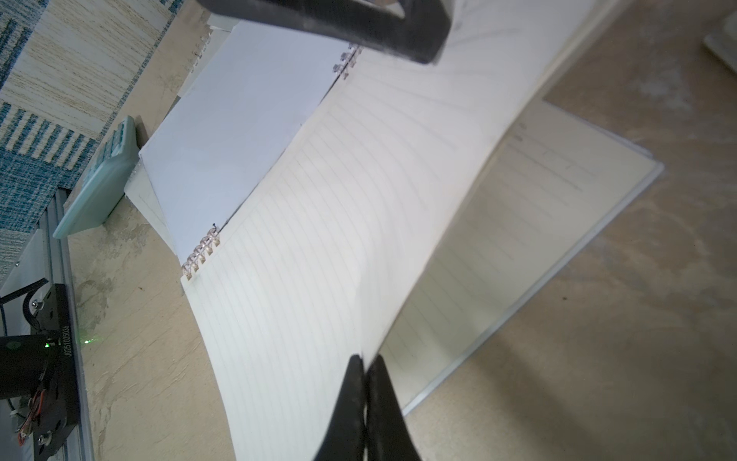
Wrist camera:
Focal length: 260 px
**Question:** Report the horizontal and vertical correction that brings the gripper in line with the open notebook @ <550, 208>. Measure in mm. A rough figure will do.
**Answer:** Right 89 mm, up 41 mm.

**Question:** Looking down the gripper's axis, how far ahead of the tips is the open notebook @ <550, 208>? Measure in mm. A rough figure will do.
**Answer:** 54 mm.

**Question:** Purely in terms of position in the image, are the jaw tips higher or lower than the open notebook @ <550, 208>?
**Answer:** Lower.

